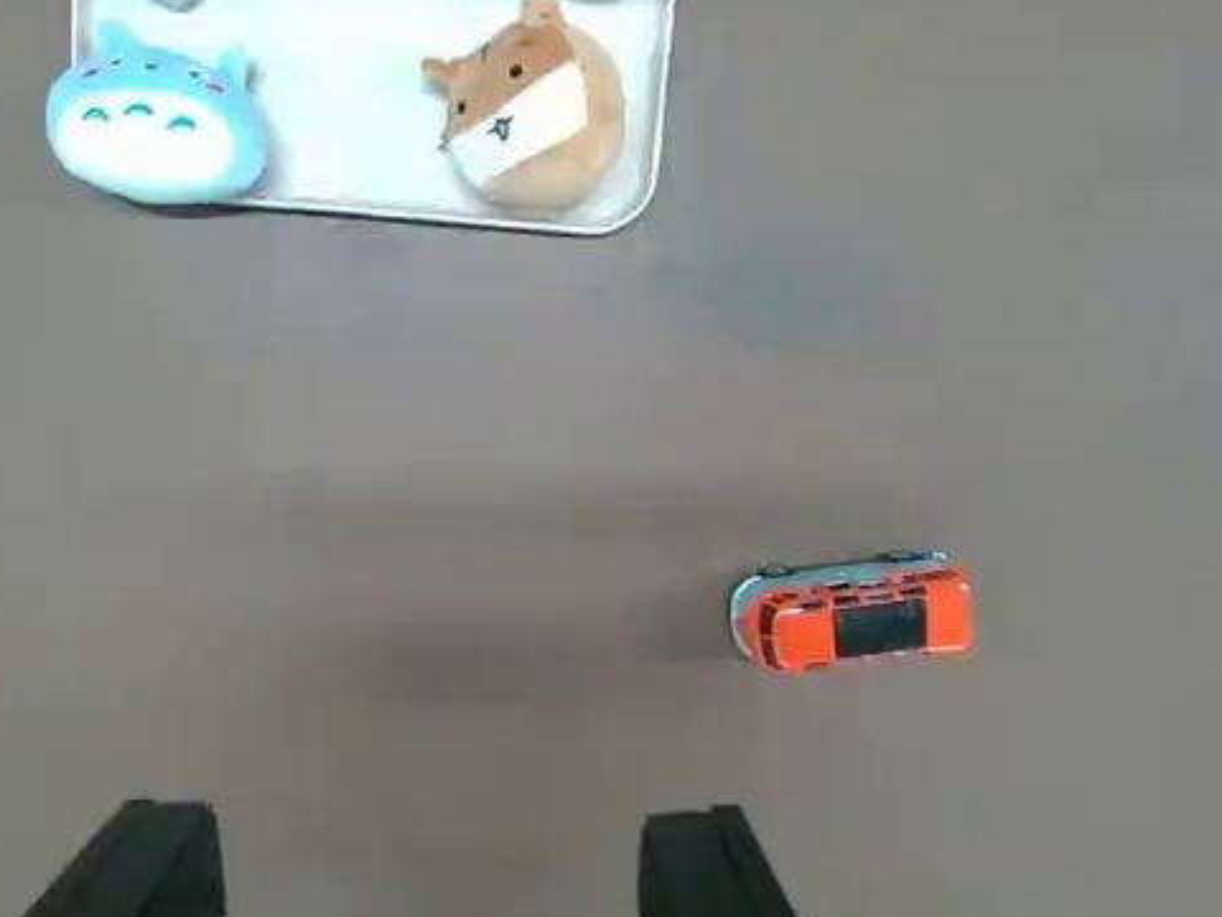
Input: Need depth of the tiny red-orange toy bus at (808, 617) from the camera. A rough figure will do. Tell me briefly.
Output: The tiny red-orange toy bus at (808, 617) has a depth from the camera of 52 centimeters.
